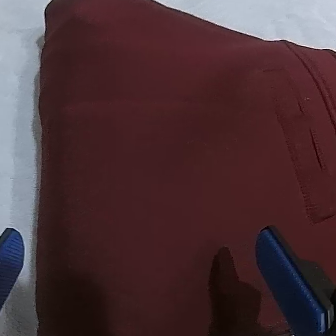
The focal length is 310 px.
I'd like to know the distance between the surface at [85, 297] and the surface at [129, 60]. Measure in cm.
Roughly 11.6 cm.
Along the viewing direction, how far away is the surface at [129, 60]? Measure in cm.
Around 15.4 cm.
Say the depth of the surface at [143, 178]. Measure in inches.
Maybe 5.3 in.
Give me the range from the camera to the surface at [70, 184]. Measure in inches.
It's roughly 5.1 in from the lens.
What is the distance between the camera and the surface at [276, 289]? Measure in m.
The surface at [276, 289] sits about 0.096 m away.
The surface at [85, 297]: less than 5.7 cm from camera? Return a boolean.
false
